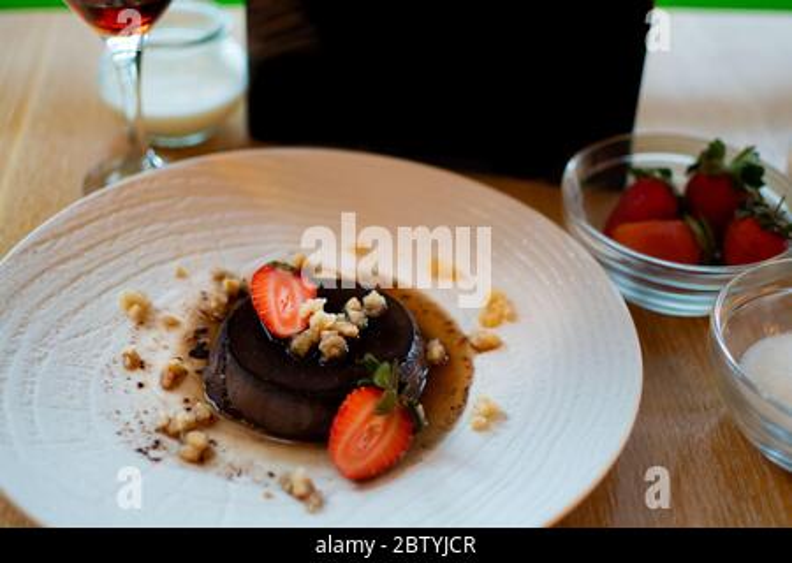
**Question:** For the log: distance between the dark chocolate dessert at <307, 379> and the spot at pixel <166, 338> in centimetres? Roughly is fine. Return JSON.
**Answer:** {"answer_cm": 7}

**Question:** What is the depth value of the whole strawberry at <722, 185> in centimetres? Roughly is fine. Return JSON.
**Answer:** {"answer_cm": 64}

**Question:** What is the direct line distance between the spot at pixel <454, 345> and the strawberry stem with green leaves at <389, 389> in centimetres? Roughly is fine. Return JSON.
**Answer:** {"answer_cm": 7}

